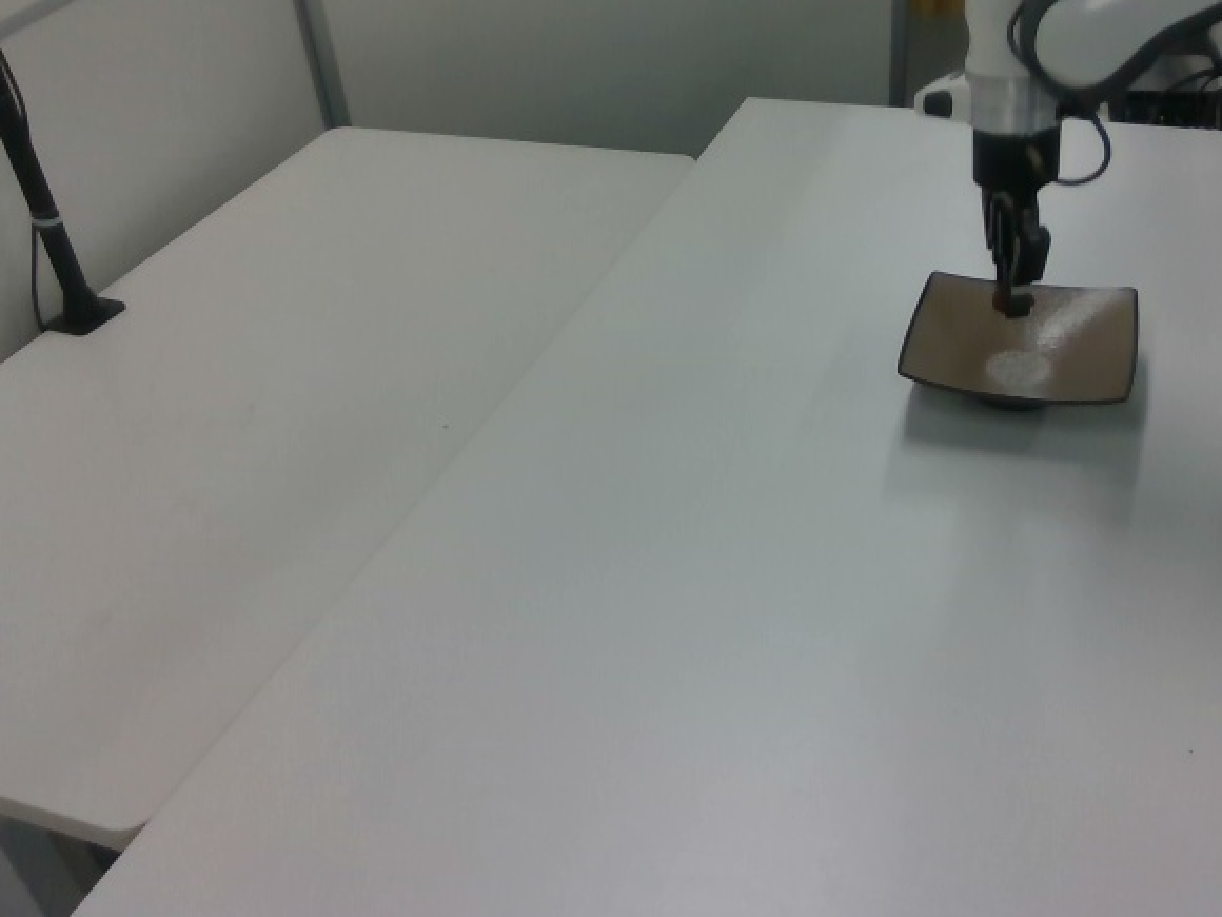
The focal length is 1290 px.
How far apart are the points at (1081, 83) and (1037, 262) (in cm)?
21.5
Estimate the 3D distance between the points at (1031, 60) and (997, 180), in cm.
16.3
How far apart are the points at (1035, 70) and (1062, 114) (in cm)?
13.4
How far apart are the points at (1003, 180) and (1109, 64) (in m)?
0.19
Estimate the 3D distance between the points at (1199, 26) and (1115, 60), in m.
0.06
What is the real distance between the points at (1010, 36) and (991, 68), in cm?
3.1
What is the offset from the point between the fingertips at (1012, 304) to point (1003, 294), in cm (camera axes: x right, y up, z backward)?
-0.5, 1.1, -1.1
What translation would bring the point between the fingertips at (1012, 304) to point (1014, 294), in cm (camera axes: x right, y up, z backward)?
-0.8, 0.6, 3.7
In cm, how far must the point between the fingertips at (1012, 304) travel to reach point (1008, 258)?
6.7
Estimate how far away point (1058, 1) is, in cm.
94.2
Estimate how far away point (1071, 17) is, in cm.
93.6
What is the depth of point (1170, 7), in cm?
90.9
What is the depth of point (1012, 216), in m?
1.14
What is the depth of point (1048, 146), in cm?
111.0
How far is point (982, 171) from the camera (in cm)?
113.7
